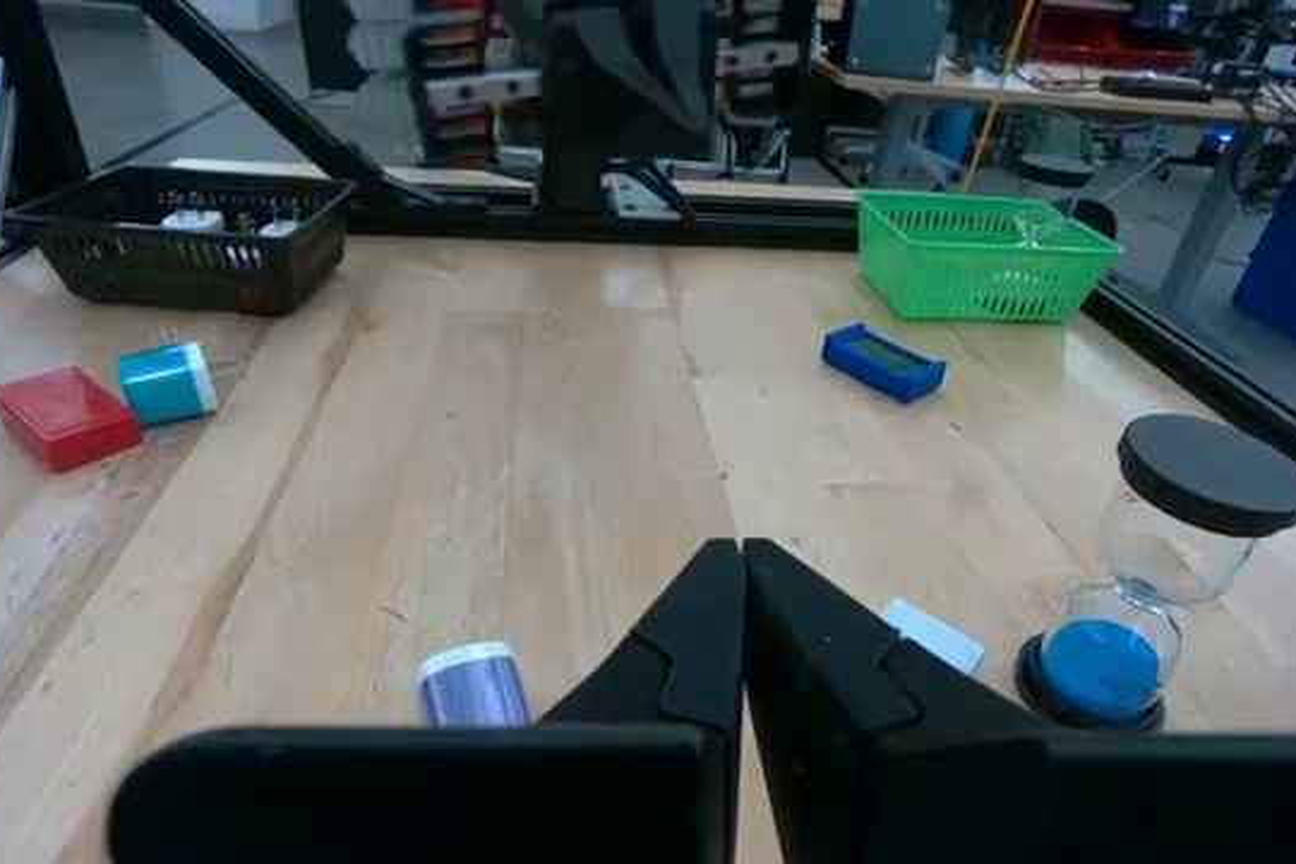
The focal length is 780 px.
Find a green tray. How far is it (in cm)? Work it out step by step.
Position in the image: (970, 255)
Edges: (861, 254), (1115, 260)
Apparent span = sqrt((1115 - 861)^2 + (260 - 254)^2) = 254 px
Actual span: about 16.2 cm
Distance = focal length * actual span / apparent span = 780 * 16.2 / 254 = 49.7 cm
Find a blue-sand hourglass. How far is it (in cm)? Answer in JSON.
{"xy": [1215, 490], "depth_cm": 20.1}
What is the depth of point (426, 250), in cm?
56.4
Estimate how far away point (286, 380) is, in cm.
40.0
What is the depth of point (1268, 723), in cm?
26.3
